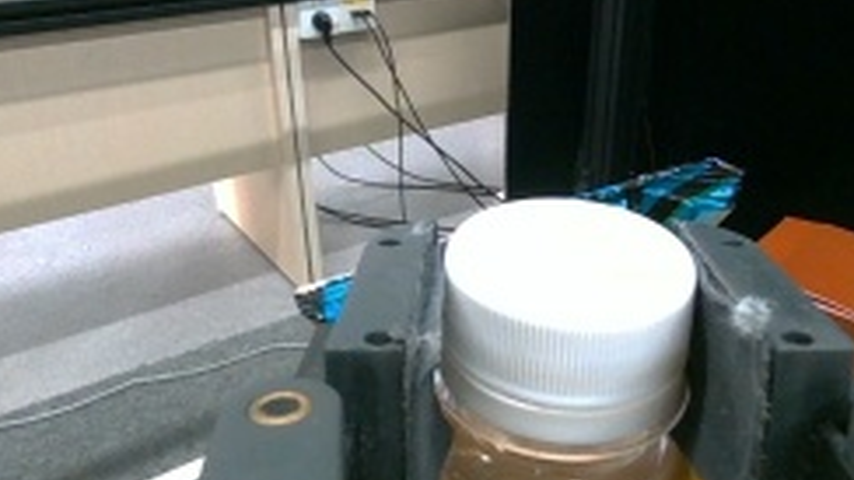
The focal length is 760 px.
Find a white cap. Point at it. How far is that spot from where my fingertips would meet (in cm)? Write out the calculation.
Where the fingertips would meet: pixel (557, 278), depth ≈ 11.4 cm
White cap: pixel (568, 306), depth ≈ 7.6 cm
Ahead = object depth - fingertip depth = 7.6 - 11.4 = -3.8 cm
Right of the fingertips ≈ -0.2 cm
Down from the fingertips ≈ 0.0 cm
Distance = √(ahead² + right² + down²) = √((-3.8)² + (-0.2)² + 0.0²) = 3.8 cm
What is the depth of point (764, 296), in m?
0.083
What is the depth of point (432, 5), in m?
1.694
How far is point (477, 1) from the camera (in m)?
1.766
